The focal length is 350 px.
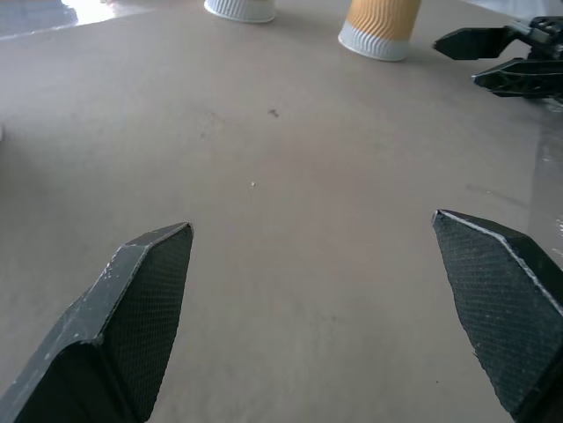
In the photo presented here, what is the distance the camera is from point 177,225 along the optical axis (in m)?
0.10

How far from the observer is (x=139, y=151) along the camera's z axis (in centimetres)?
17.3

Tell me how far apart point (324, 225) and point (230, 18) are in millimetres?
248

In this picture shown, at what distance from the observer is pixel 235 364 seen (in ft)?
0.37

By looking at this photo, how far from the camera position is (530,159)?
0.24 m

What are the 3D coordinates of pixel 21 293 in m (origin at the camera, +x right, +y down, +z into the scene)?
(-0.087, 0.026, 0.113)

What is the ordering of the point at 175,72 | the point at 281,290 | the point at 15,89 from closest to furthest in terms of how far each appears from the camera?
the point at 281,290 → the point at 15,89 → the point at 175,72

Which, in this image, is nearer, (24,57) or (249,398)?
(249,398)

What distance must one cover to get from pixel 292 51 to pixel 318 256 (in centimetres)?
21.5

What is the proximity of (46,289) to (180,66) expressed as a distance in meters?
0.18

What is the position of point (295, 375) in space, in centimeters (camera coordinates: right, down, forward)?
(0.4, 5.3, 11.3)

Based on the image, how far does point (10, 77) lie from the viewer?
19.7 centimetres

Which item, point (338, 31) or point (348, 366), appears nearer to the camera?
point (348, 366)

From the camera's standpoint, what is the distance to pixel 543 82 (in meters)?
0.27

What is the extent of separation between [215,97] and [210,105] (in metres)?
0.01

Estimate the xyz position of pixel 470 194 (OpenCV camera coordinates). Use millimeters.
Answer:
(109, -12, 198)

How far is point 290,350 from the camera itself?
0.12 metres

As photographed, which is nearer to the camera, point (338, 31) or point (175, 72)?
point (175, 72)

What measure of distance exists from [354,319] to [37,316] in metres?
0.11

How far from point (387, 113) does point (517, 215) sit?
4.33 inches

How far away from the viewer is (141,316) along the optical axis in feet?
0.22

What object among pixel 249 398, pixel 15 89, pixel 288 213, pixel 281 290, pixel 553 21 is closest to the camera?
pixel 249 398

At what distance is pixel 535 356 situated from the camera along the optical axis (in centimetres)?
6.1
